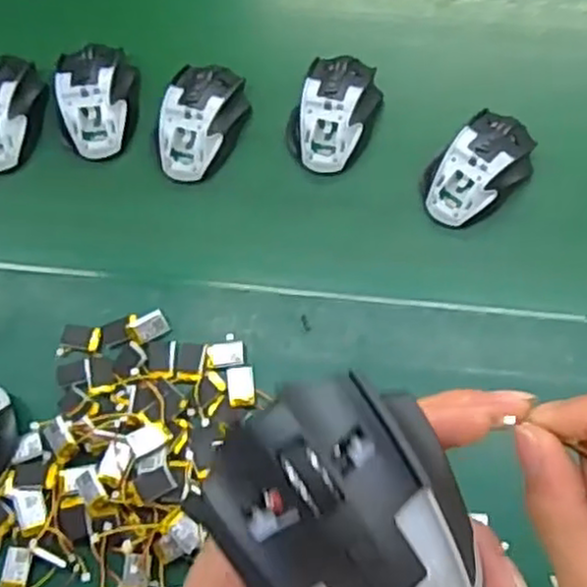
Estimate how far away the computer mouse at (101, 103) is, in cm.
68.4
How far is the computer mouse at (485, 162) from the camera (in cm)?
64.4
